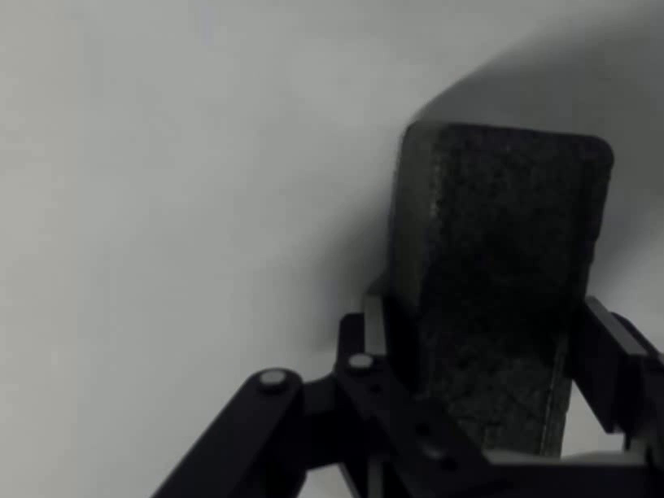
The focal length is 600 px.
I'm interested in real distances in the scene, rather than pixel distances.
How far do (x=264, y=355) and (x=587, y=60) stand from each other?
13.0 centimetres

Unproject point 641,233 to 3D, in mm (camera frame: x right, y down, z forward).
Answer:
(105, -5, 192)

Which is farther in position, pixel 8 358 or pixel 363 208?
pixel 363 208

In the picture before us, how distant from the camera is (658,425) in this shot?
3.81 inches

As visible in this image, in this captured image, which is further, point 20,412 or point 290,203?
point 290,203

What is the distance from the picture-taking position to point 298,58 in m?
0.160

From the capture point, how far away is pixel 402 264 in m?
0.159

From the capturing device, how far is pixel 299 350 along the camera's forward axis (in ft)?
0.566

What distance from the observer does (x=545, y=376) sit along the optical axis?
0.491 ft

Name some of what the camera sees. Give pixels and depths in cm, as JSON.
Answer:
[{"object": "eraser", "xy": [508, 227], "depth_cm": 14.2}, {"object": "whiteboard", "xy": [100, 211], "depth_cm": 14.3}]

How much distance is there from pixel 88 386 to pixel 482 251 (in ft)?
0.332

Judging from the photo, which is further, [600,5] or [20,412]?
[600,5]

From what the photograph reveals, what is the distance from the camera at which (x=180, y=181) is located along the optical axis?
15.1 centimetres

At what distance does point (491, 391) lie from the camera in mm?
149

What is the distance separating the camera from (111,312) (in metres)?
0.147

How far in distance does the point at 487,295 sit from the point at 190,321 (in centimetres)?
7.7

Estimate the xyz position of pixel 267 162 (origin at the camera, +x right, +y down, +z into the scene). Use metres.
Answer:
(-0.017, -0.023, 0.160)

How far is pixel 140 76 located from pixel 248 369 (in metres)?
0.080
